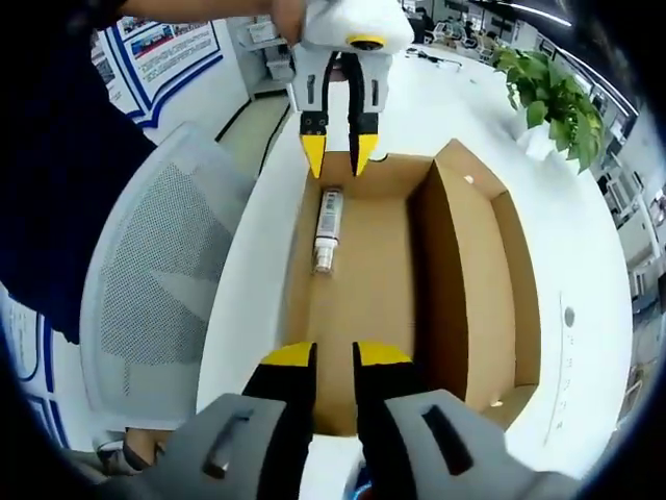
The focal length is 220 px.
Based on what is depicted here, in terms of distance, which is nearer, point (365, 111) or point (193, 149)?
point (365, 111)

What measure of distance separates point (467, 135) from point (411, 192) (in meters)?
0.293

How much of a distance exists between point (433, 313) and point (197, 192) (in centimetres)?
36.4

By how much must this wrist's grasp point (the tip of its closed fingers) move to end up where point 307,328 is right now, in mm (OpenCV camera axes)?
(-41, 39, 110)

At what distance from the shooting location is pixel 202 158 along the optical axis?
27.7 centimetres

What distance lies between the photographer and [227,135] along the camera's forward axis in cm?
170.0

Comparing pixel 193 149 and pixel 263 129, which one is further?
pixel 263 129

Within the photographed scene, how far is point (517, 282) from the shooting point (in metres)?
0.222

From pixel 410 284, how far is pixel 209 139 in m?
0.365

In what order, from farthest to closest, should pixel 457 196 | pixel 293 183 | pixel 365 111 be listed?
pixel 293 183
pixel 457 196
pixel 365 111

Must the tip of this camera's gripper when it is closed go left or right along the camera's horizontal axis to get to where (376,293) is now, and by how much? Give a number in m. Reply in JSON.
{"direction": "right", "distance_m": 0.040}

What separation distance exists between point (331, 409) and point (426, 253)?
0.222m

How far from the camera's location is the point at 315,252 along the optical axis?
26.1cm

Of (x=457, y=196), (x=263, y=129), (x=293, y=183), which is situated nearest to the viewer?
(x=457, y=196)

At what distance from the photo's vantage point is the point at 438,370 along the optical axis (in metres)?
0.179

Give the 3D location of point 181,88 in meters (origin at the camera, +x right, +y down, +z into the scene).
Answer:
(-1.114, -1.160, 0.992)

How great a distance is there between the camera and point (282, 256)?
0.952 feet

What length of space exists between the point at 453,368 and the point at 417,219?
20.5 centimetres

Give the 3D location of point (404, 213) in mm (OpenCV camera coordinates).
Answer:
(102, -48, 303)

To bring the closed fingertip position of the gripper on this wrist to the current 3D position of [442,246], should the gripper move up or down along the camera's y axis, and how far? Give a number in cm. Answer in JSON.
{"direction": "up", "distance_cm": 5.5}

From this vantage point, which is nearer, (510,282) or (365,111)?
(365,111)

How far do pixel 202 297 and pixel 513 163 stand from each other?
2.269 feet

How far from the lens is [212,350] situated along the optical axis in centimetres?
23.6

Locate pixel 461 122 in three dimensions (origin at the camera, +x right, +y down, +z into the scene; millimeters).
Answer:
(328, -317, 425)

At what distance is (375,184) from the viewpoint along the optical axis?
289 mm

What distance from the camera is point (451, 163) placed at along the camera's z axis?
24.3 centimetres

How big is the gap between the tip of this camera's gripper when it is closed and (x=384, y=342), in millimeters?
125
